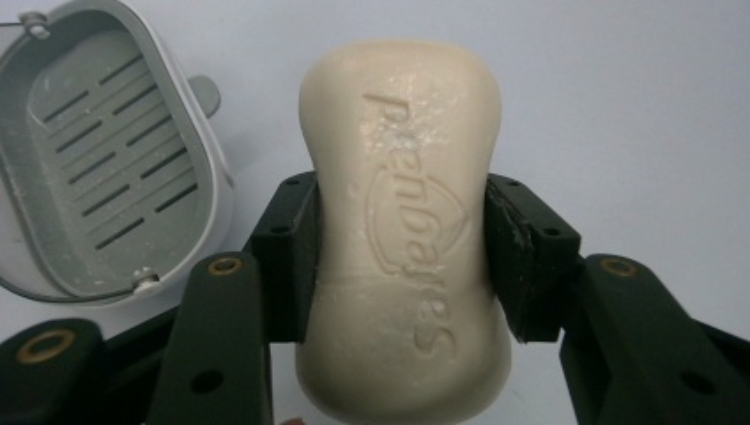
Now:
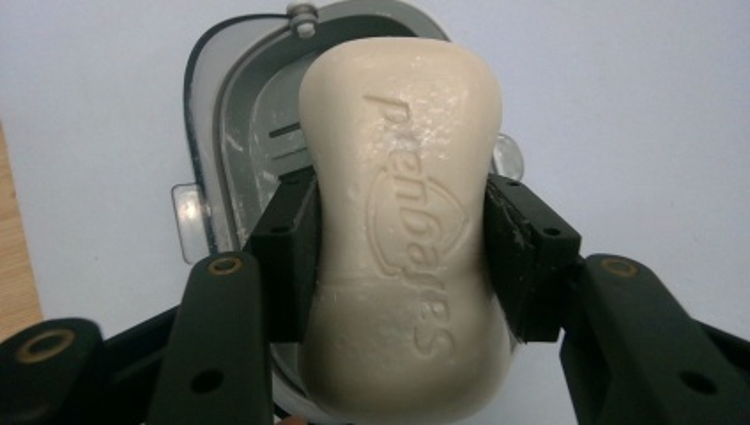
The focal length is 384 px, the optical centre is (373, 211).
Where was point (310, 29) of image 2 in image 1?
[41, 30]
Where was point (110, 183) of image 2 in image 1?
out of view
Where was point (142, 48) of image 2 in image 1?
out of view
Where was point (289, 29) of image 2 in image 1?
[28, 33]
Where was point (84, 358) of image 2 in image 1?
on the gripper
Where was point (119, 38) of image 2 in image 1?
out of view
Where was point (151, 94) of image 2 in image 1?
out of view
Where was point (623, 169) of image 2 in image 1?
hidden
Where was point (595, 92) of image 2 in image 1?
[335, 41]
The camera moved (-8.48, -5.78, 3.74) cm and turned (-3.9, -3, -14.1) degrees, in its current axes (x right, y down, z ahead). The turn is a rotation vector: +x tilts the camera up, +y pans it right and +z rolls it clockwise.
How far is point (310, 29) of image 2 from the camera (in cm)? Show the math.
Match in image 1: (41, 30)
Lens distortion: small
Corrected for the turn = (41, 30) rotated by (3.9, 3, 14.1) degrees = (118, -69)
Parallax in x = 118 - 310 = -192 px
Pixels from centre = 118 - 373 = -255 px
Depth = (focal length × move right - pixels from centre × move ahead) / parallax = (384 × (-8.48) - (-255) × 3.74) / (-192) = (-3256.32 - (-953.7)) / (-192) = -2302.62 / (-192) = 12.0 cm
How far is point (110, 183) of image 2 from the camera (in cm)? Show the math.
Match in image 1: out of view, so can't triangulate
Depth ≈ 15.3 cm
